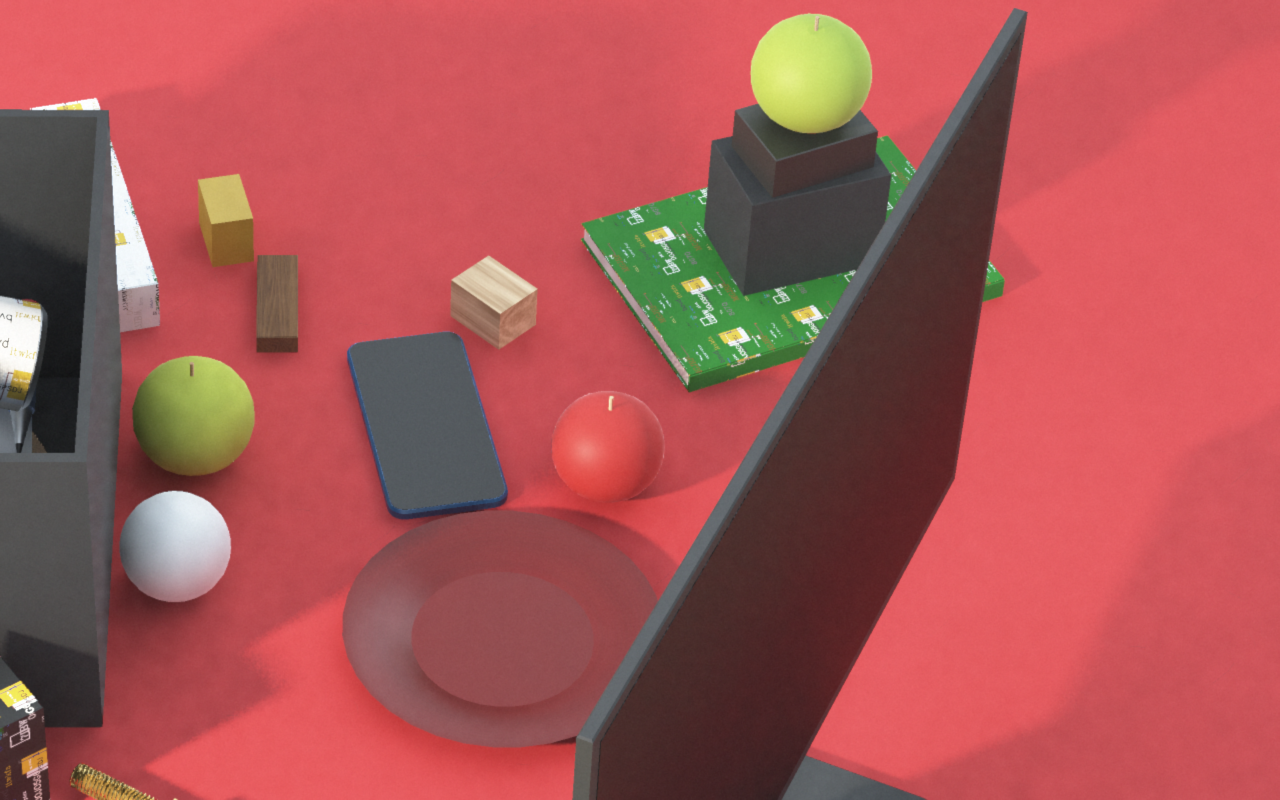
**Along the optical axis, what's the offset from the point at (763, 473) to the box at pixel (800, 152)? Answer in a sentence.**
Seen from the camera, the box at pixel (800, 152) lies further off than the point at (763, 473) by about 2.1 ft.

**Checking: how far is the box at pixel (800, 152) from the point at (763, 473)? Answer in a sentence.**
The vector from the box at pixel (800, 152) to the point at (763, 473) has a length of 2.2 ft.

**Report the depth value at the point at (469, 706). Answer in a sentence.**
Relative to the camera, the point at (469, 706) sits at a depth of 7.6 ft.

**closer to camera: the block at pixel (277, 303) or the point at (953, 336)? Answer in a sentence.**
In this photo, of the block at pixel (277, 303) and the point at (953, 336), the one closer to the camera is the point at (953, 336).

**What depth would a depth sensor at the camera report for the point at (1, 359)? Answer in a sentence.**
By my estimate, the point at (1, 359) is 7.6 ft from the camera.

